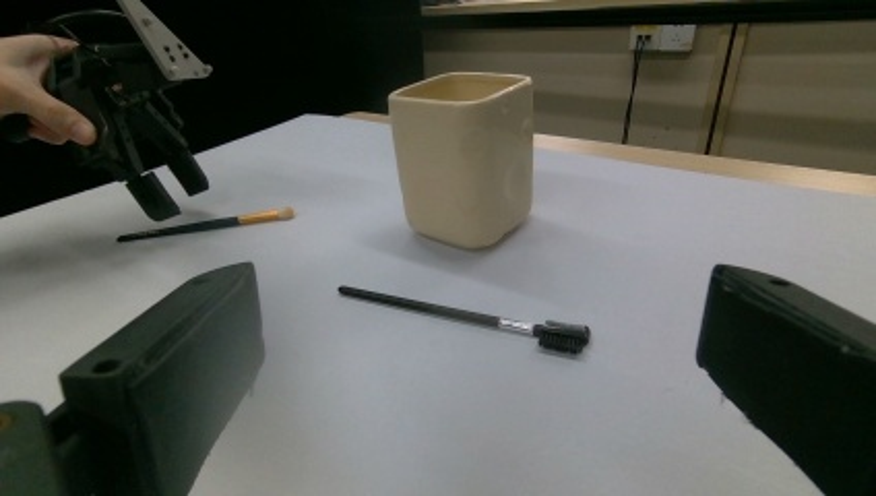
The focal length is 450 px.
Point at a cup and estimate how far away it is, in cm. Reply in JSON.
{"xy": [465, 156], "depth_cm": 28.6}
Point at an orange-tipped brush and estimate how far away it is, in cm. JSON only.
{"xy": [207, 224], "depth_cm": 40.9}
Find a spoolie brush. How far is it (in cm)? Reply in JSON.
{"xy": [465, 315], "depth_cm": 26.8}
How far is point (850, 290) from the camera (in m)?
0.256
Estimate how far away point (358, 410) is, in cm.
22.0
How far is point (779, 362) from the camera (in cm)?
7.4
